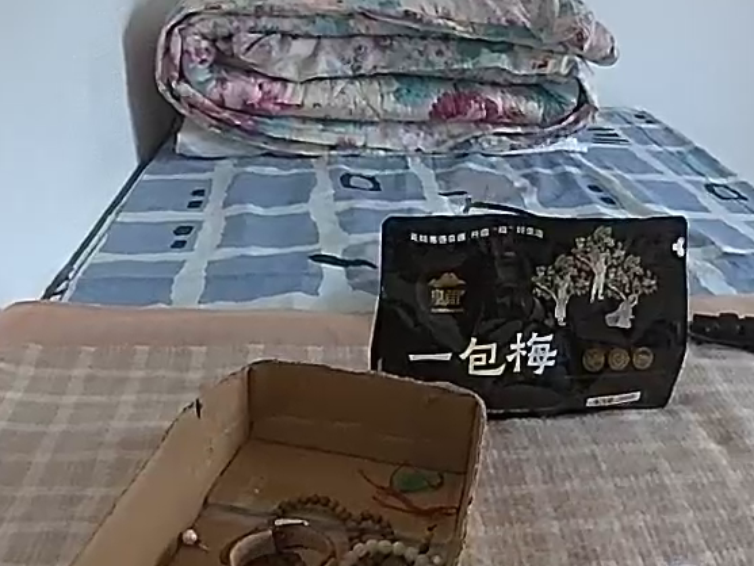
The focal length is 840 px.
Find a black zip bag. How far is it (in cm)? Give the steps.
Location: (534, 314)
Edge pixels: (528, 417), (535, 214)
Apparent span = sqrt((535 - 528)^2 + (417 - 214)^2) = 203 px
Physical span ≈ 14.9 cm
Distance from the camera = focal length * physical span / apparent span = 840 * 14.9 / 203 = 61.7 cm
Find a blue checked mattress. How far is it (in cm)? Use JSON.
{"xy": [274, 222], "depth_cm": 105.7}
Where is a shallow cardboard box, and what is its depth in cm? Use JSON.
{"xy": [137, 559], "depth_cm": 44.2}
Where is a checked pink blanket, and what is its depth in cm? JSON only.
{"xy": [609, 559], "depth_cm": 45.8}
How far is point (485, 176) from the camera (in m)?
1.222
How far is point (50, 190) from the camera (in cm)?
92.8
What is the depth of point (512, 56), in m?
1.262
